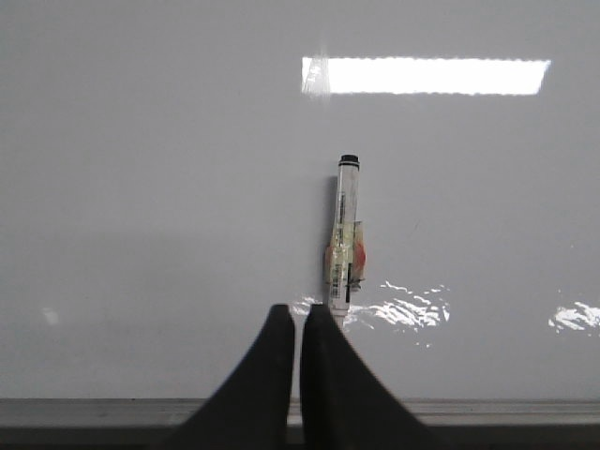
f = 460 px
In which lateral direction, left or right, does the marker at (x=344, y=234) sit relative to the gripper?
For the marker at (x=344, y=234), it's right.
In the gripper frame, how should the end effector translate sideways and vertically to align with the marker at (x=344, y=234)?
Go 3.4 centimetres to the right and 6.1 centimetres down.
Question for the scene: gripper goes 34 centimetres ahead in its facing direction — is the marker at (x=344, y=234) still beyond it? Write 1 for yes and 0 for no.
0
